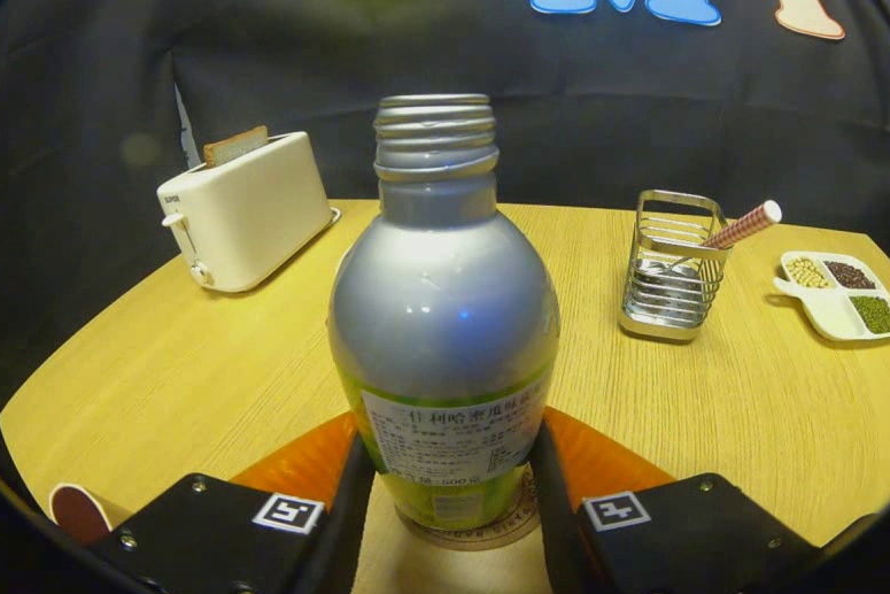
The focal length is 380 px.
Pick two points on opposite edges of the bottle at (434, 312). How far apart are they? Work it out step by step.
Physical size ≈ 5.3 cm
Edges: (330, 301), (558, 326)
Size in pixels = √((558 - 330)² + (326 - 301)²) = 229 px
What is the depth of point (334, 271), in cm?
40.0
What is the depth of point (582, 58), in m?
0.442
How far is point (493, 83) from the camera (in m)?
0.512
